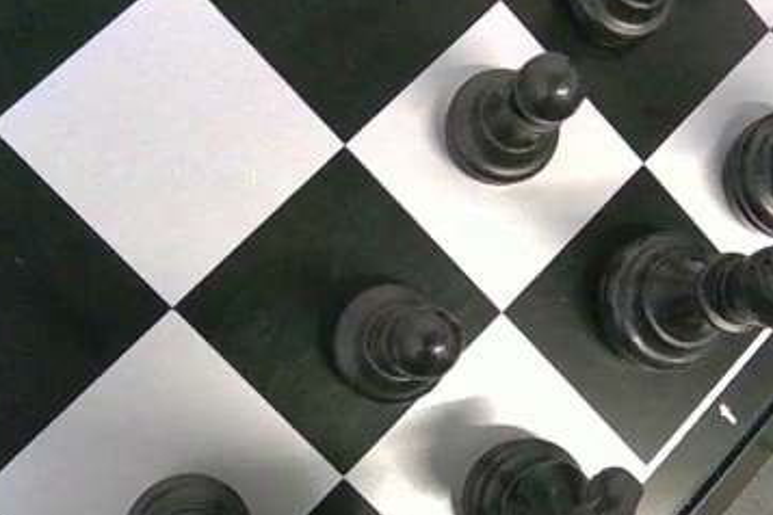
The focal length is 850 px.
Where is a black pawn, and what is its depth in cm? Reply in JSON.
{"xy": [505, 117], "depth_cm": 10.7}
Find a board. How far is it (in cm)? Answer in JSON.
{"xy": [76, 91], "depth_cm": 10.7}
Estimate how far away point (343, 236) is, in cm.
11.4
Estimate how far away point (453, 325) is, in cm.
9.4
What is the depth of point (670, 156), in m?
0.13
